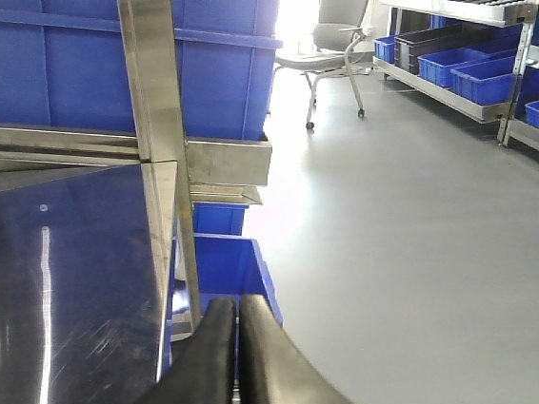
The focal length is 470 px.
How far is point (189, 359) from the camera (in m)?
0.086
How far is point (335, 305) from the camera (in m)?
1.609
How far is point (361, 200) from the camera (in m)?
2.325
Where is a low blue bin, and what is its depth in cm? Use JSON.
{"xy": [232, 270], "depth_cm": 132.3}
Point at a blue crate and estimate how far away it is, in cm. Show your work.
Position in the image: (485, 83)
Edge pixels: (453, 87), (514, 79)
Size in pixels = √((514 − 453)² + (87 − 79)²) = 62 px
True size ≈ 37.6 cm
Distance = focal length × true size ÷ size in pixels = 470 × 37.6 ÷ 62 = 285.0 cm
